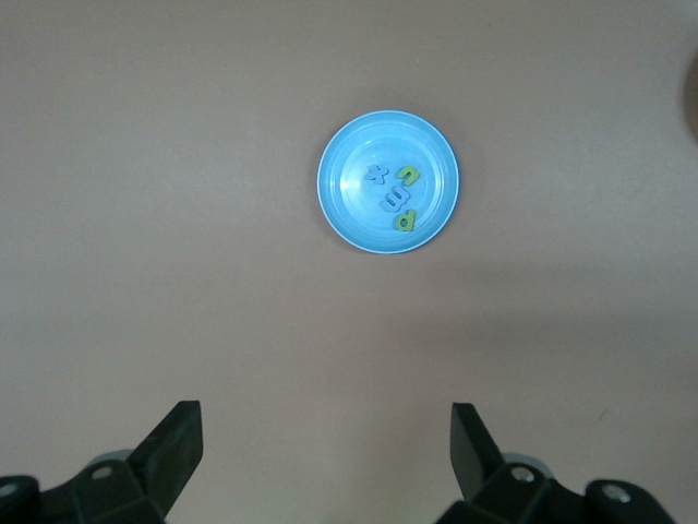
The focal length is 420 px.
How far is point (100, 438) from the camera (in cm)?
68.6
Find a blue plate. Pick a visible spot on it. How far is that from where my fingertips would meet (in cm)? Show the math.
Where the fingertips would meet: at (325, 426), depth ≈ 16.4 cm
Blue plate: at (388, 168), depth ≈ 61.1 cm
Ahead = object depth − fingertip depth = 61.1 − 16.4 = 44.7 cm
Right of the fingertips ≈ 6.3 cm
Down from the fingertips ≈ -20.4 cm
Total distance = √(ahead² + right² + down²) = √(44.7² + 6.3² + (-20.4)²) = 49.5 cm
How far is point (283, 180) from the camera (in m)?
0.626
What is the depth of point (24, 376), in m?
0.677
